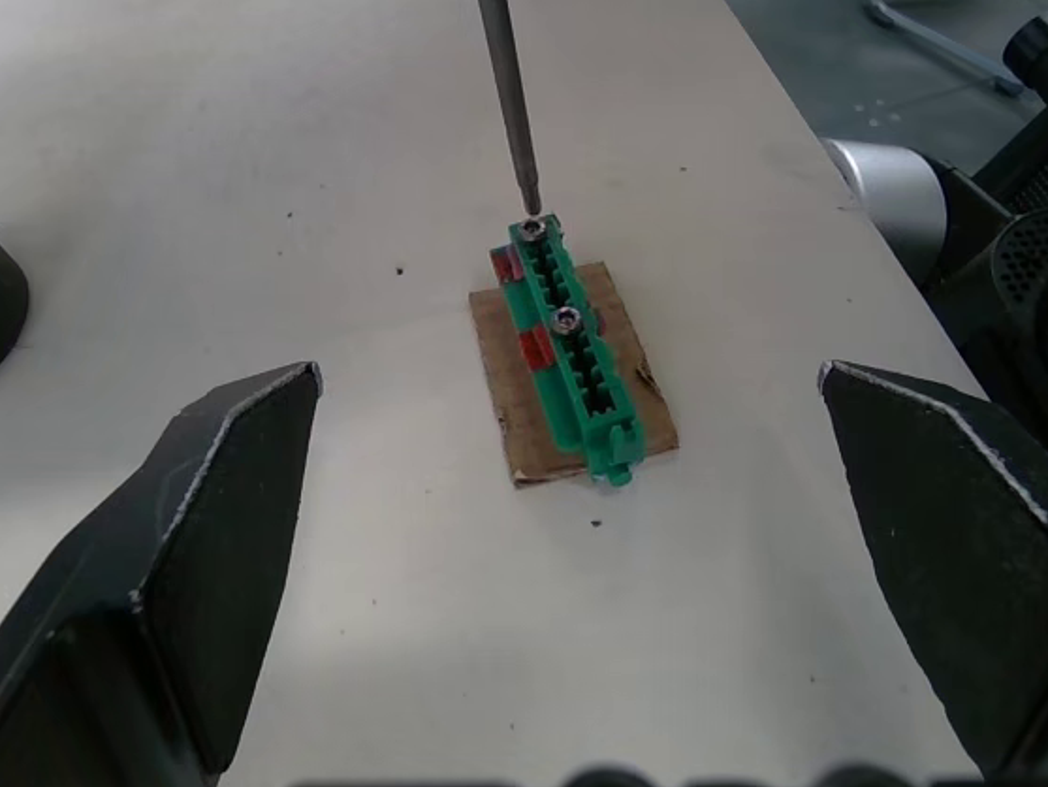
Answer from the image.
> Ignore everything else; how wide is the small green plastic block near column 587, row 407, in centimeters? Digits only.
1.3
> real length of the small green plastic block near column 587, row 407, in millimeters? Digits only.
49
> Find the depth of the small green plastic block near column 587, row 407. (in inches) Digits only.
4.6
